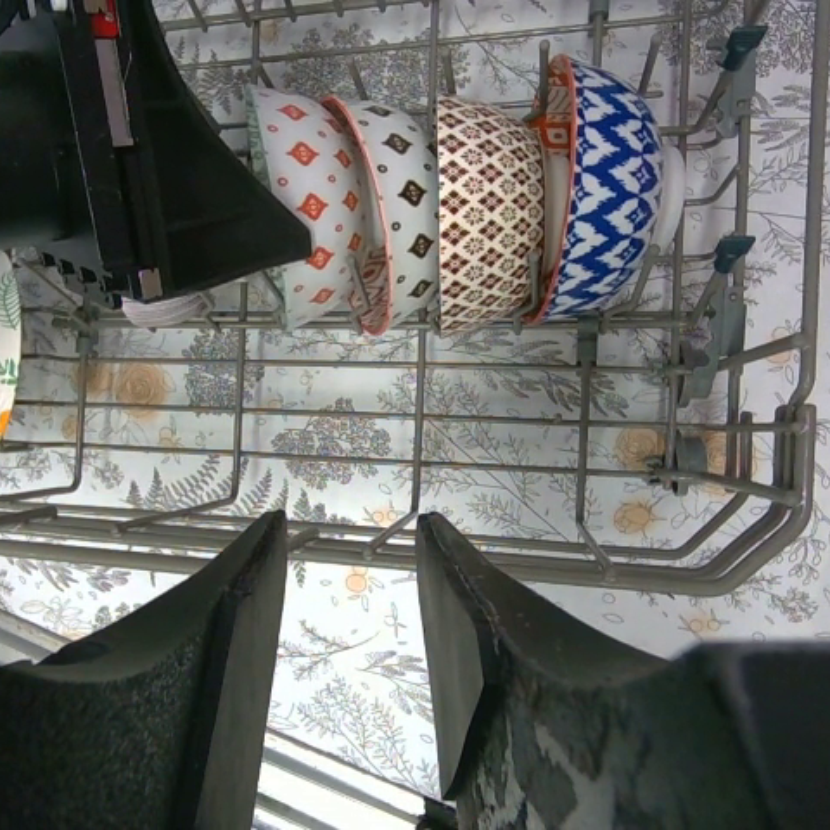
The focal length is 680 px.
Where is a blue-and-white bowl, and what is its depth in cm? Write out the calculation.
Position in the image: (599, 121)
Endpoints: (593, 310), (599, 70)
Apparent size = sqrt((599 - 593)^2 + (310 - 70)^2) = 240 px
Physical size: about 9.7 cm
Distance from the camera = focal length * physical size / apparent size = 680 * 9.7 / 240 = 27.5 cm
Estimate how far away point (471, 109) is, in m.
0.29
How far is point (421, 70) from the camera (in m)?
0.42
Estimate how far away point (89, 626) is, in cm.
46.3
